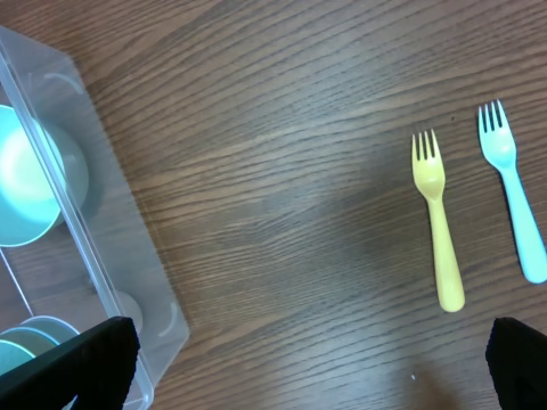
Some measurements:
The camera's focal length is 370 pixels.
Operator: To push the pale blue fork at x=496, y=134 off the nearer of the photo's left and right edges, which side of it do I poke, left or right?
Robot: left
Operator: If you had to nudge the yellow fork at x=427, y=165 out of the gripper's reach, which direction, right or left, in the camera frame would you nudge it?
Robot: right
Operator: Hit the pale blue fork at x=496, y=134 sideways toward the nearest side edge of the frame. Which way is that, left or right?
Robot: right
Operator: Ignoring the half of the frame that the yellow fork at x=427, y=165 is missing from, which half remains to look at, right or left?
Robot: right
